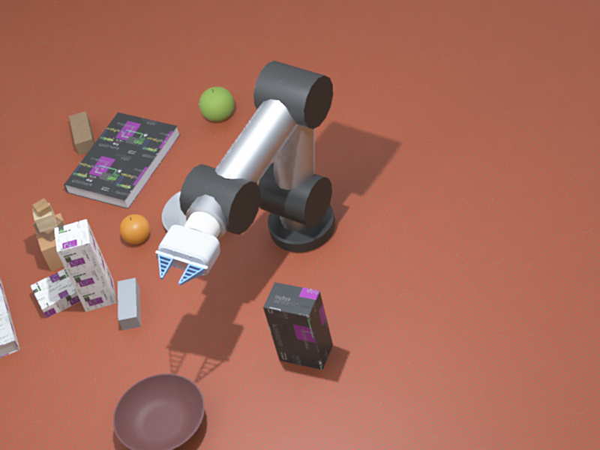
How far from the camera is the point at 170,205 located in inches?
107.42

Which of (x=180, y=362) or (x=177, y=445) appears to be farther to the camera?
(x=180, y=362)

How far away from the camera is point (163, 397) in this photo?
7.896 feet

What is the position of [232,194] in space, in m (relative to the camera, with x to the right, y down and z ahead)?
(-0.128, -0.057, 2.340)

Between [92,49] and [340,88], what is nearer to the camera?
[340,88]

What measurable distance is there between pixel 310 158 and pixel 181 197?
0.922 ft

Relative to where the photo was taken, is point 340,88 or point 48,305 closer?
point 48,305

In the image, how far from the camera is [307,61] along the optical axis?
2997mm

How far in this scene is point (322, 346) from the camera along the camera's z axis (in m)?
2.37

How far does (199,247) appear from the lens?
2.28m

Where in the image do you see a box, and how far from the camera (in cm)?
(85, 265), 249.1 cm

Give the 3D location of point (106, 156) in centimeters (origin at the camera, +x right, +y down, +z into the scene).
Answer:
(-44.3, -15.7, 285.2)

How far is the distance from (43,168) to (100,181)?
0.597 feet

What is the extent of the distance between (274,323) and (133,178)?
2.081ft

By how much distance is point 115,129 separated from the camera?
2.91 m

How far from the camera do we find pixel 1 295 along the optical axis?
2615 millimetres

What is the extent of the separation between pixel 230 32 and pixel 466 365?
3.864ft

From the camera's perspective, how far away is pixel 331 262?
2.57 meters
